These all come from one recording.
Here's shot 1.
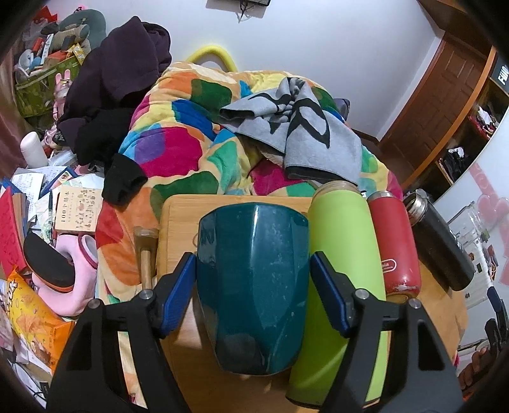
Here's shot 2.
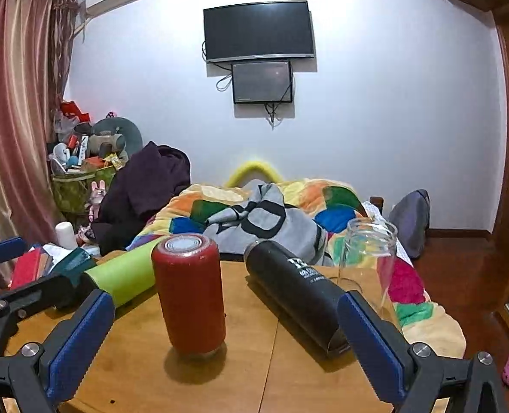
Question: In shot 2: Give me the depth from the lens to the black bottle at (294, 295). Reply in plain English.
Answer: In camera coordinates, the black bottle at (294, 295) has a depth of 28.6 cm.

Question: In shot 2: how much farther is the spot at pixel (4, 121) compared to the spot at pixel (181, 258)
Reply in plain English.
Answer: Behind the spot at pixel (181, 258), at a greater camera distance, sits the spot at pixel (4, 121), by 95.0 cm.

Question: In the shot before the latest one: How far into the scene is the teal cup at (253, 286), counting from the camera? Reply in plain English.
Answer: The depth of the teal cup at (253, 286) is 8.4 cm.

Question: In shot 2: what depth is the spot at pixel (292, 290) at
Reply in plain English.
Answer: The photo places the spot at pixel (292, 290) at a depth of 29.1 cm.

